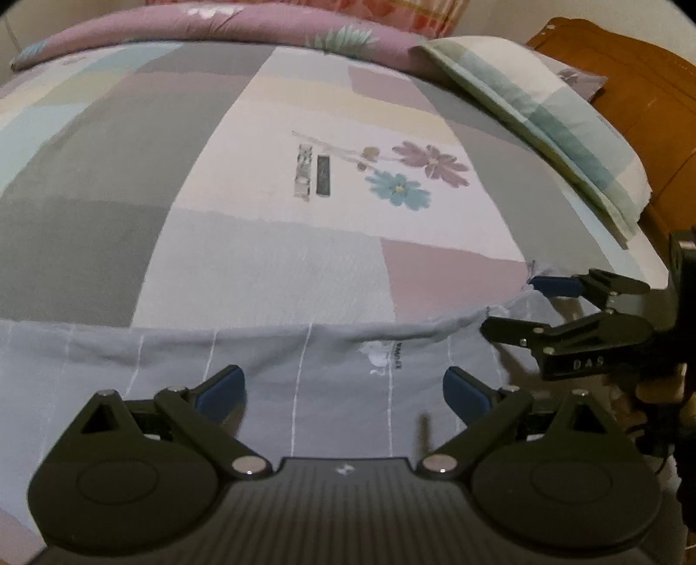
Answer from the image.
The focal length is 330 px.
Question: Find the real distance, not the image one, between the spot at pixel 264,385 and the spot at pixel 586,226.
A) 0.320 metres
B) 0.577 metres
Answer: B) 0.577 metres

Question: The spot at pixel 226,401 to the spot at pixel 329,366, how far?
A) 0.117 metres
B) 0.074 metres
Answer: B) 0.074 metres

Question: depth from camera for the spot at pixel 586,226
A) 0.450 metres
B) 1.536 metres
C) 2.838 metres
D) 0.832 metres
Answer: A) 0.450 metres

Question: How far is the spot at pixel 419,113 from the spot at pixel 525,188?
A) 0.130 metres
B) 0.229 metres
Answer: B) 0.229 metres

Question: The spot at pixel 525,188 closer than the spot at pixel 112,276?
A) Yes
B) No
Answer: B) No

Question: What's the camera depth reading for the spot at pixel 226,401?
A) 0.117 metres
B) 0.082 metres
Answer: A) 0.117 metres

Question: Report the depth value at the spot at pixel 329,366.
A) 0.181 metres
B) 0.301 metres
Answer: A) 0.181 metres

